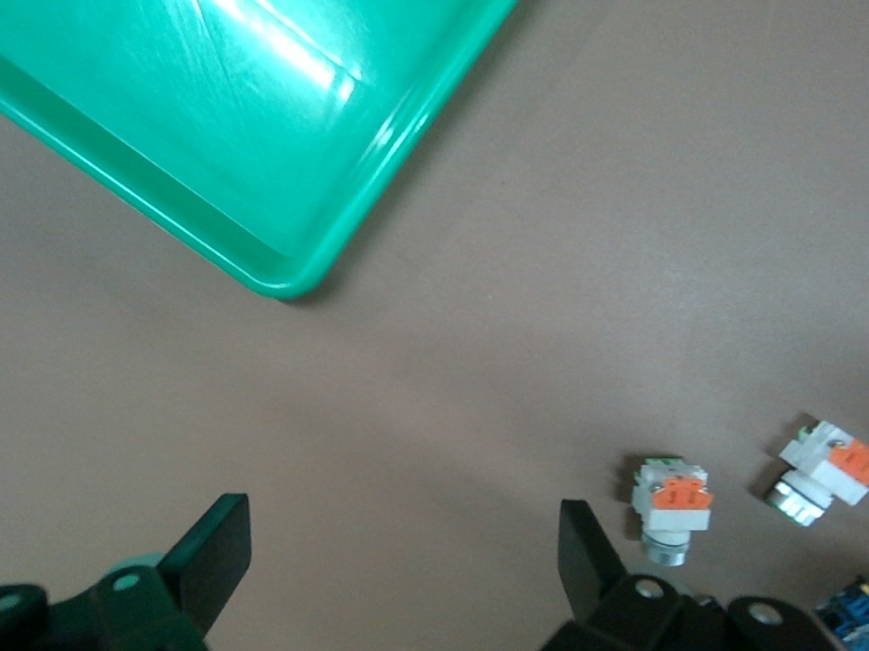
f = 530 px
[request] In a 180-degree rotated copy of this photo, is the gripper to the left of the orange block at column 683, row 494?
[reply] no
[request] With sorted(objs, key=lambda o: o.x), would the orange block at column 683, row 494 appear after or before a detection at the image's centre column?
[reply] after
